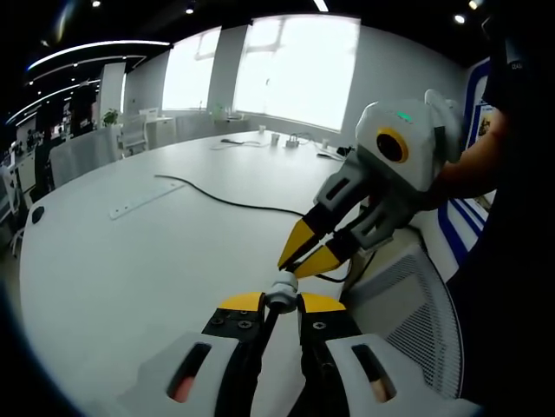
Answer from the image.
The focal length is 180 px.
Input: What distance separates the point at column 297, row 106 from the camera?
Output: 238 centimetres
Input: Tell me which of the point at column 320, row 272 and the point at column 417, row 250 sits nearer to the lens.
Output: the point at column 320, row 272
Input: What's the depth of the point at column 324, row 60 in this frame?
Output: 189 centimetres
Input: Checking: how far is the point at column 229, row 74 from my camera right now?
Output: 253 centimetres
